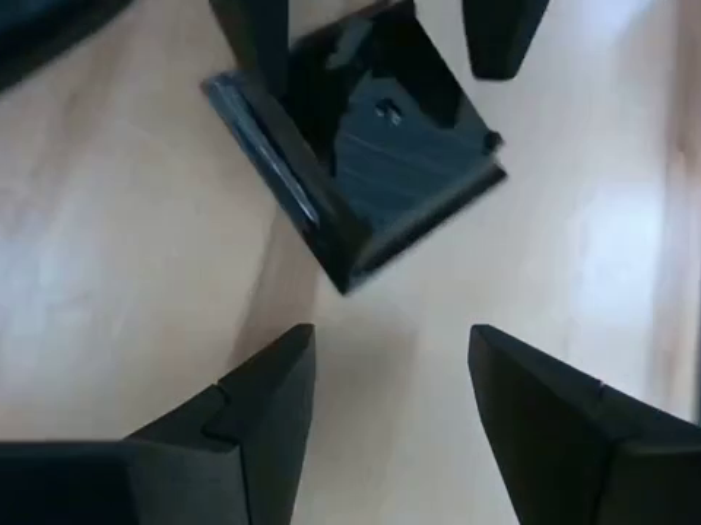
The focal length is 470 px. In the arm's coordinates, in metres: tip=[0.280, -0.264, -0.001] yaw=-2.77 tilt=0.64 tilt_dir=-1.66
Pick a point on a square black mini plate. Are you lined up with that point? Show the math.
Square black mini plate: at (373, 145)
Spot straight below the gripper: (380, 351)
Offset right in the image ≈ -0.006 m
Offset up in the image ≈ 0.050 m
Image right, in the arm's axes = (cos(yaw), sin(yaw)) = (cos(-2.77), sin(-2.77)) = (-0.932, -0.363)
Image up, in the arm's axes = (-sin(yaw), cos(yaw)) = (0.363, -0.932)
Move = offset right × image right + offset up × image up = -0.006 × (-0.932, -0.363) + 0.050 × (0.363, -0.932) = (0.024, -0.044) m
Target = tip + move = (0.280, -0.264) + (0.024, -0.044) = (0.304, -0.308) m
Length of the move = √(0.024² + (-0.044)²) = 0.050 m
Lined up (within 0.02 m)? 0.050 ≥ 0.02, so no
